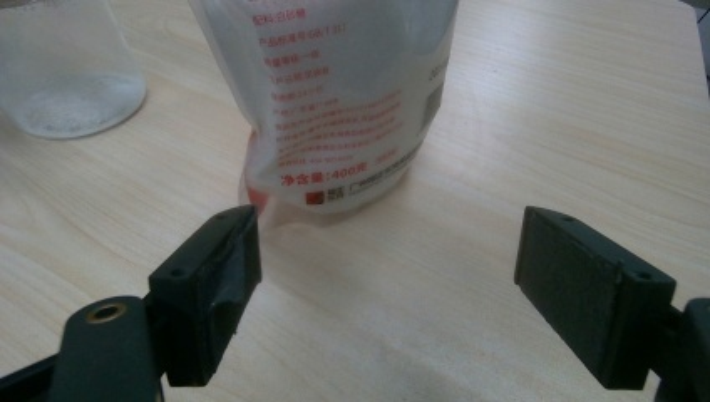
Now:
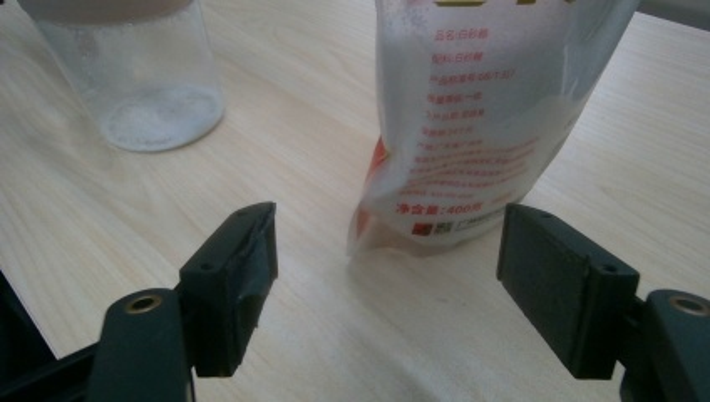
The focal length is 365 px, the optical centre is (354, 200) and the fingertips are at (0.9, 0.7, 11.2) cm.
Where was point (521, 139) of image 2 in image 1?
[380, 93]
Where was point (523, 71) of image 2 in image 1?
[354, 23]
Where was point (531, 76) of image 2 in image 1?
[365, 27]
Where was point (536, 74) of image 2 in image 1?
[370, 25]
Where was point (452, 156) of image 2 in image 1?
[314, 119]
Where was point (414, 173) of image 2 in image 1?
[281, 141]
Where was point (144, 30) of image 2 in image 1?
out of view
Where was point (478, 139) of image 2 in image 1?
[332, 98]
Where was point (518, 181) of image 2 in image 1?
[397, 137]
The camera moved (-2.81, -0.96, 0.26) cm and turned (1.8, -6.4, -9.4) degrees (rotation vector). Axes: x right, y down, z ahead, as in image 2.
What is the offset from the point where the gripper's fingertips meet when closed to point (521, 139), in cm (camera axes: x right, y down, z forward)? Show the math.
Match in image 1: (380, 93)
Lens distortion: small
Corrected for the turn = (380, 93) rotated by (-1.8, 6.4, 9.4) degrees = (437, 113)
Disparity in x = 437 - 521 = -84 px
Pixels from centre = 437 - 354 = 83 px
Depth = (focal length × move right - pixels from centre × move ahead) / disparity = (365 × (-2.81) - 83 × 0.26) / (-84) = (-1025.65 - 21.58) / (-84) = -1047.23 / (-84) = 12.5 cm
Right of the camera = (x - centre x) × depth / focal length = (521 - 354) × 12.5 / 365 = 5.7 cm
Down from the camera = (y - centre y) × depth / focal length = (139 - 200) × 12.5 / 365 = -2.1 cm
From the fingertips = (right, down, depth) - fingertips = (5.7, -2.1, 12.5) - (0.9, 0.7, 11.2) = (4.8, -2.8, 1.3) cm
If I closed now, would that point be between the fingertips? no
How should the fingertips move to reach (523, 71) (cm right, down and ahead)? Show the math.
Match in image 1: (354, 23)
Lens distortion: small
Corrected for the turn = (354, 23) rotated by (-1.8, 6.4, 9.4) degrees = (422, 41)
Disparity in x = 422 - 523 = -101 px
Pixels from centre = 422 - 354 = 68 px
Depth = (focal length × move right - pixels from centre × move ahead) / disparity = (365 × (-2.81) - 68 × 0.26) / (-101) = (-1025.65 - 17.68) / (-101) = -1043.33 / (-101) = 10.3 cm
Right of the camera = (x - centre x) × depth / focal length = (523 - 354) × 10.3 / 365 = 4.8 cm
Down from the camera = (y - centre y) × depth / focal length = (71 - 200) × 10.3 / 365 = -3.6 cm
From the fingertips = (right, down, depth) - fingertips = (4.8, -3.6, 10.3) - (0.9, 0.7, 11.2) = (3.9, -4.3, -0.9) cm
If I closed now, would that point be between the fingertips? no
